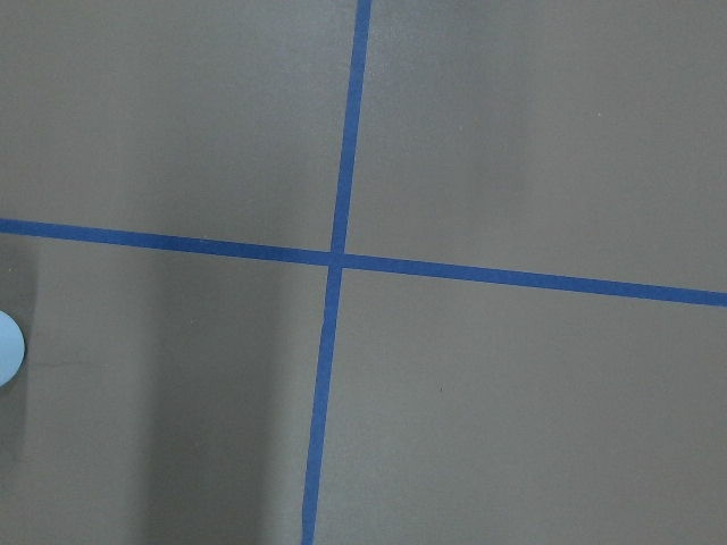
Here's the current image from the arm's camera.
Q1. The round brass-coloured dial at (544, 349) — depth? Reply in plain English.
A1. I can't find the round brass-coloured dial in this picture.

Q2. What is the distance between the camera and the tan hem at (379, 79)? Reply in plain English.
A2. I can't see the tan hem here.

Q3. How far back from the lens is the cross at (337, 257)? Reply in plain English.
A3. From where the picture was taken, the cross at (337, 257) is about 37.1 cm away.

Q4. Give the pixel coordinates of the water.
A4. I'd need a view that shows the water, and this one doesn't.

